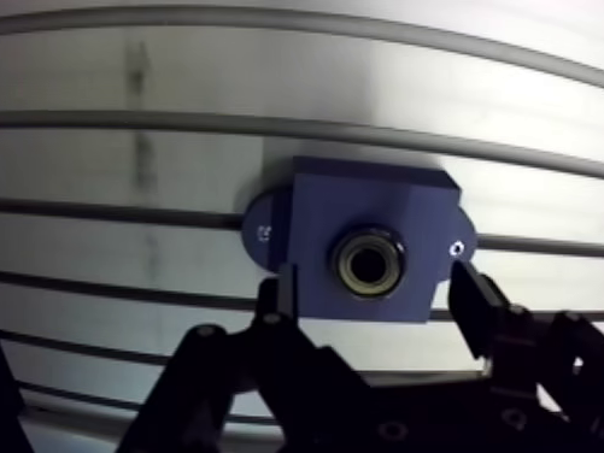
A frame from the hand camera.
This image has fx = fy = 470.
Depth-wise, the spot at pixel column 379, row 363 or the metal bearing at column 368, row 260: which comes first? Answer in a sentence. That's the metal bearing at column 368, row 260.
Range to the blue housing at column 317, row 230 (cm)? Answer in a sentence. I'd estimate 20.5 cm.
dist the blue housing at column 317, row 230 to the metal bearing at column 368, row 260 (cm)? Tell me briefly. Close to 2.7 cm.
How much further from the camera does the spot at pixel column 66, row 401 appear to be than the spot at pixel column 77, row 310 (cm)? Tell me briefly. Estimated 4.0 cm.
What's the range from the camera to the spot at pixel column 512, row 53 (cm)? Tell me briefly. Around 19.7 cm.
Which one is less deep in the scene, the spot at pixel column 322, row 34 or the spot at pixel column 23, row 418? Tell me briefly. Closer: the spot at pixel column 322, row 34
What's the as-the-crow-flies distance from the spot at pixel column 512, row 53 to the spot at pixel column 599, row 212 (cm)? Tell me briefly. Close to 10.8 cm.
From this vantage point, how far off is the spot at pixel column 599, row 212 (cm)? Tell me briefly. About 22.9 cm from the camera.
